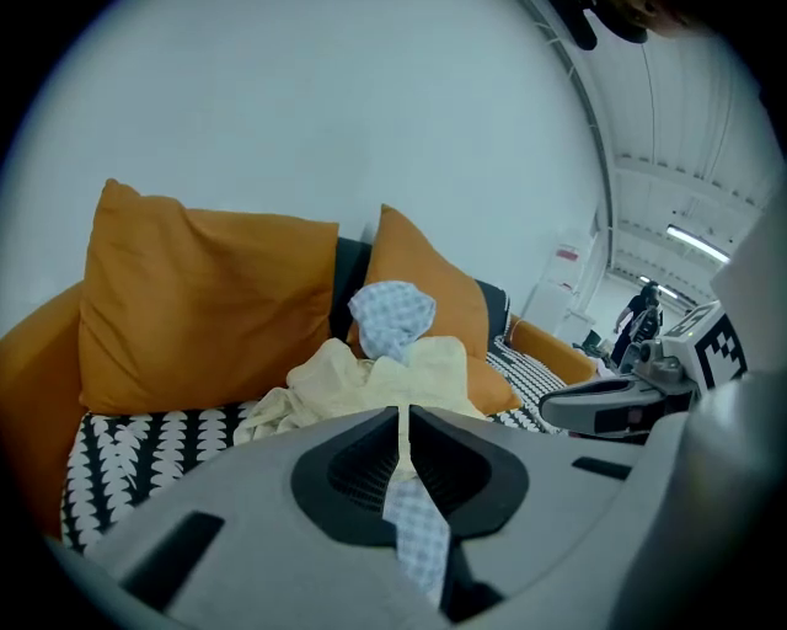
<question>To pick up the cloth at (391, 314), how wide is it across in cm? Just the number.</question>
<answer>12.3</answer>
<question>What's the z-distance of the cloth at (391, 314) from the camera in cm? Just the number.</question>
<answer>29.5</answer>
